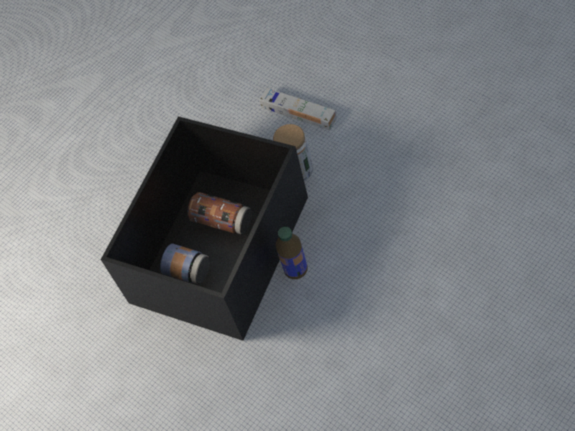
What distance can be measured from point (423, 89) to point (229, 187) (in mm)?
555

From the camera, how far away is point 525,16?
2.648 metres

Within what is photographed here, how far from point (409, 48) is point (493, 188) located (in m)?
0.483

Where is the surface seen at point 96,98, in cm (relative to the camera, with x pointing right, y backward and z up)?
(-51.4, -272.2, 31.4)

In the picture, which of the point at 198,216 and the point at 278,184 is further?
the point at 198,216

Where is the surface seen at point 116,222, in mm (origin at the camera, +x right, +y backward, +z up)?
(-425, -2507, -17)

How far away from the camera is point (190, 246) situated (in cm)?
243.5

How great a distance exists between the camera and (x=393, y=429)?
6.996 ft

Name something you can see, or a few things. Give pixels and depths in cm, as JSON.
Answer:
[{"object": "box", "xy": [298, 108], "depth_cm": 255.9}, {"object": "bottle", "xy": [291, 254], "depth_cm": 224.9}]

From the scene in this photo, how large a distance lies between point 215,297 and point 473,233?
25.12 inches

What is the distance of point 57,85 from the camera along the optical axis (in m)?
2.767

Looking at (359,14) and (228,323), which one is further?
(359,14)

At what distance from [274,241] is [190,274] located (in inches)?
8.24

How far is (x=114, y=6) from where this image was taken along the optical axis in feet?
9.477

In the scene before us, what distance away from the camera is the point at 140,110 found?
8.784 ft

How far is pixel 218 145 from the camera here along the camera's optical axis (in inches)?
94.18

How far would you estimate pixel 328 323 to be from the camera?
2280 mm

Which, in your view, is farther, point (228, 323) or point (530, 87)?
point (530, 87)
